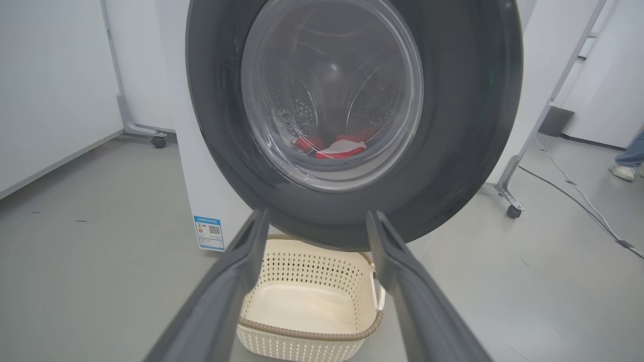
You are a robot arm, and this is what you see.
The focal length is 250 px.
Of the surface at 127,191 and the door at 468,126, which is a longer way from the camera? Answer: The surface at 127,191
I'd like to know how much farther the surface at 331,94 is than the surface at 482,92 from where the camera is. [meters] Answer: 0.234 meters
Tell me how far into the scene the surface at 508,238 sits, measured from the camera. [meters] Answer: 0.956 meters
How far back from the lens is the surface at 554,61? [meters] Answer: 0.868 meters
